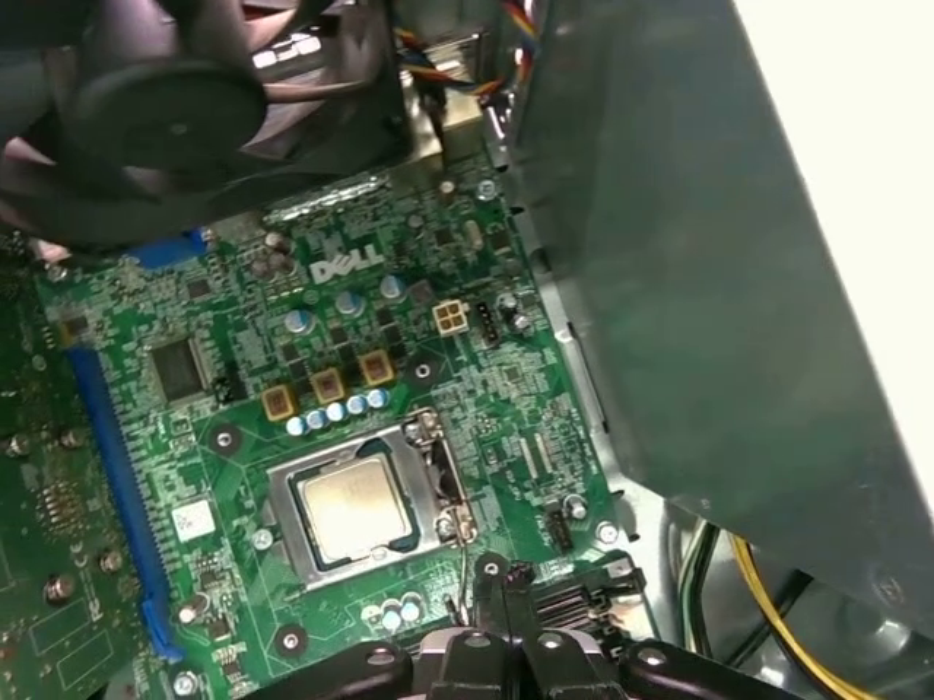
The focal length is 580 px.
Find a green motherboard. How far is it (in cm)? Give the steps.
Position in the image: (345, 404)
Opposite edges: (138, 488), (561, 353)
Size in pixels = √((561 - 138)² + (488 - 353)²) = 444 px
Real size ≈ 15.9 cm
Depth = focal length · real size / size in pixels = 580 · 15.9 / 444 = 20.8 cm
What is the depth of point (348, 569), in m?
0.201
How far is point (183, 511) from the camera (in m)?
0.205
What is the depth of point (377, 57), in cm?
12.8
